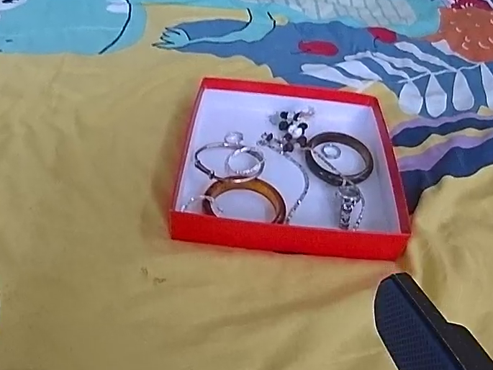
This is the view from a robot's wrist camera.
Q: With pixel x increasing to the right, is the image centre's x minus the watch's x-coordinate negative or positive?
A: Negative.
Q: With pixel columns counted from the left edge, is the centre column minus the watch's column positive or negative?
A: Negative.
